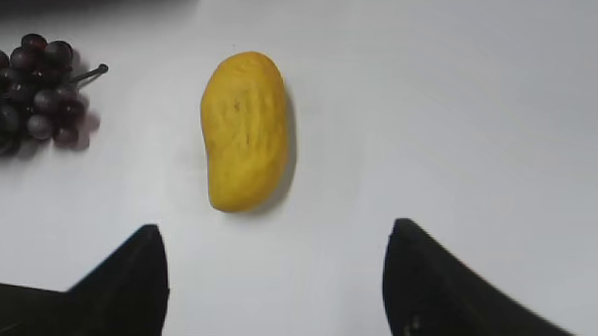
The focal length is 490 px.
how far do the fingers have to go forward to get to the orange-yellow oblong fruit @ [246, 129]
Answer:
20.3 cm
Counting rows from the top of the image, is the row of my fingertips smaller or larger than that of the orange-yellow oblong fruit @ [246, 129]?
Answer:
larger
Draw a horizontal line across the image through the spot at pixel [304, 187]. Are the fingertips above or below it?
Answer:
below
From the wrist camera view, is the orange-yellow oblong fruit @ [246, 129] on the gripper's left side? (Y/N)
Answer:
Y
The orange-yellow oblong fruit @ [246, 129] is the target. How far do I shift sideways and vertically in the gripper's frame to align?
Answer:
1.7 cm left, 4.1 cm down
